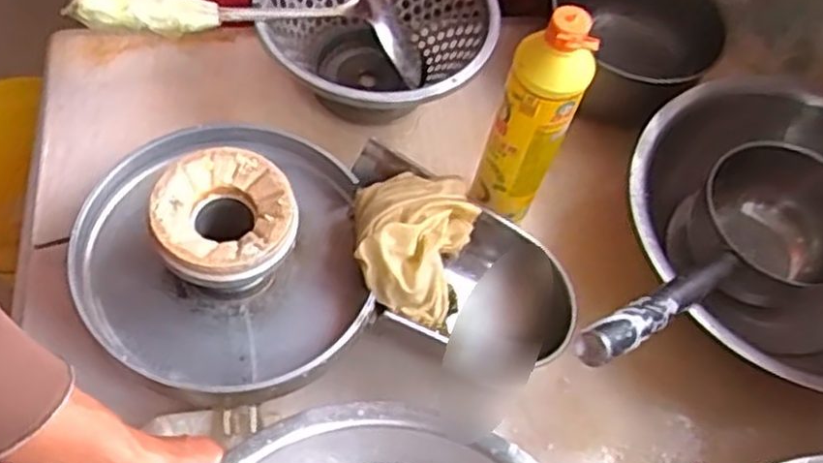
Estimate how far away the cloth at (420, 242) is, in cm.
61.9
